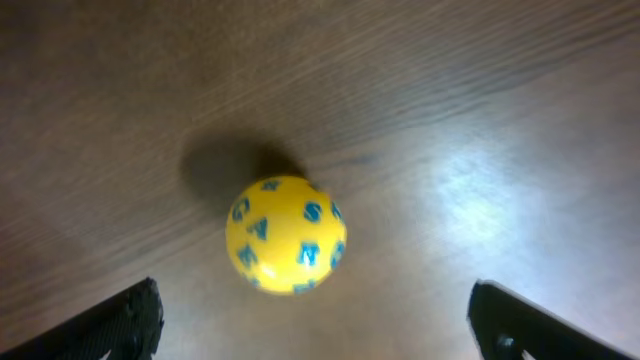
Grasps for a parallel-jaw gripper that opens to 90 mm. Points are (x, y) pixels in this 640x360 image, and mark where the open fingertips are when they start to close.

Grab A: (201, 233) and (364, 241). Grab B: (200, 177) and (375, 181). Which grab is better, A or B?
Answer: A

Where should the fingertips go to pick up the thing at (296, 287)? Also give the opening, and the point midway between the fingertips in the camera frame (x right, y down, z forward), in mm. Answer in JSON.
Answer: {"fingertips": [[206, 224], [363, 223]], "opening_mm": 84, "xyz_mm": [-17, 24, 175]}

